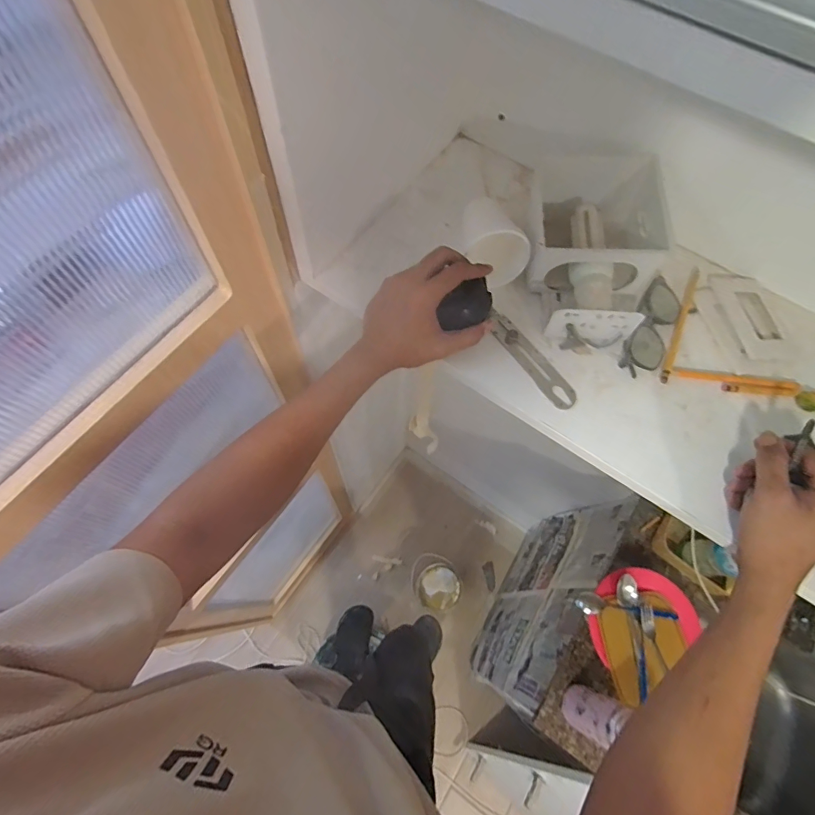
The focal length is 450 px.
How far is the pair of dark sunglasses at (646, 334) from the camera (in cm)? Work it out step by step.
Edge pixels: (668, 284), (632, 377)
Actual size parallel to the image plane ≈ 11.5 cm
Apparent size = √((668 − 632)² + (377 − 284)²) = 100 px
Depth = focal length × actual size ÷ apparent size = 450 × 11.5 ÷ 100 = 51.8 cm
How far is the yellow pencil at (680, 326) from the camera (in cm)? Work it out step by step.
Edge pixels: (697, 268), (663, 383)
Actual size parallel to the image plane ≈ 14.1 cm
Apparent size = √((697 − 663)² + (383 − 268)²) = 120 px
Depth = focal length × actual size ÷ apparent size = 450 × 14.1 ÷ 120 = 52.9 cm
